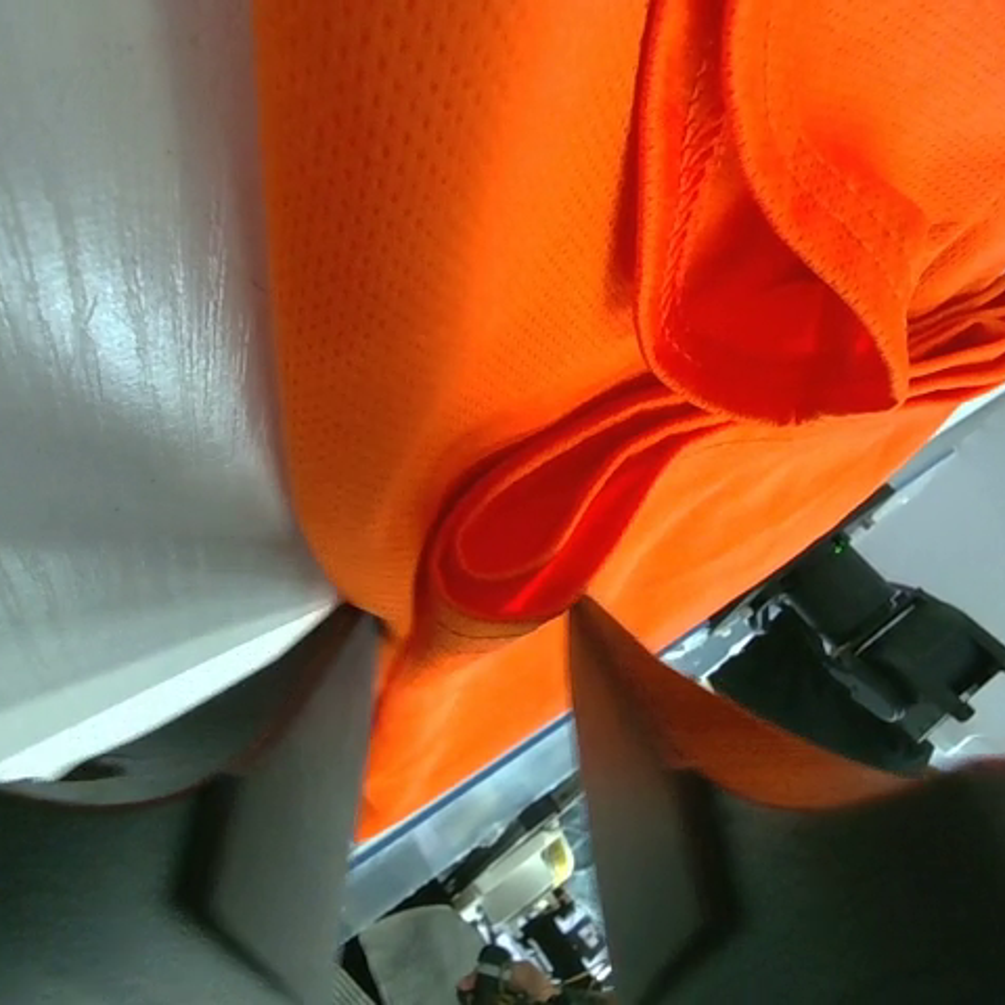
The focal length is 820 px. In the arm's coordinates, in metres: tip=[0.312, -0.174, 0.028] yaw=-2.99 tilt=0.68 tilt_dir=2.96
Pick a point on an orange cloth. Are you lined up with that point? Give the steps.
Orange cloth: at (635, 277)
Where the gripper would land if it went straight down: (467, 610)
Error right in the picture ~ 0.034 m
Error up in the picture ~ 0.057 m
Picture right, in the arm's axes = (cos(yaw), sin(yaw)) = (cos(-2.99), sin(-2.99)) = (-0.989, -0.151)
Picture up, in the arm's axes = (-sin(yaw), cos(yaw)) = (0.151, -0.989)
Move = error right * picture right + error up * picture up = 0.034 * (-0.989, -0.151) + 0.057 * (0.151, -0.989) = (-0.025, -0.062) m
New position = tip + move = (0.312, -0.174) + (-0.025, -0.062) = (0.287, -0.236) m
Length of the move = sqrt((-0.025)**2 + (-0.062)**2) = 0.067 m
Lined up (within 0.02 m)? 0.067 >= 0.02, so no
